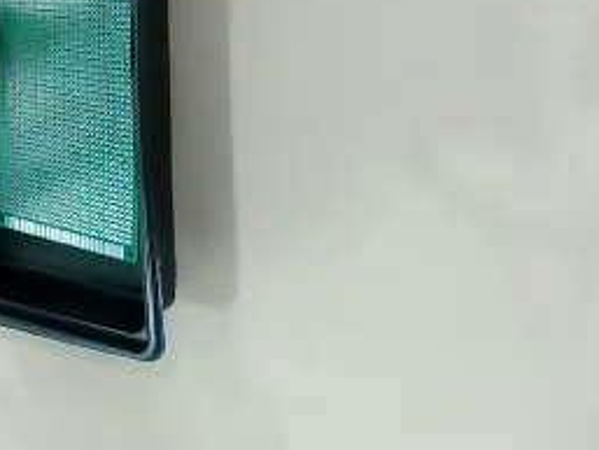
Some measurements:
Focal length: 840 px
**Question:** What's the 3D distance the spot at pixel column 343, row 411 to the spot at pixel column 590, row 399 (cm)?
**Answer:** 8.9

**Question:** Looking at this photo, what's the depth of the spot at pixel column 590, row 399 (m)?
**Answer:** 0.248

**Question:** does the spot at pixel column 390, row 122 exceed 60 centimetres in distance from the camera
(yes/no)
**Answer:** No.

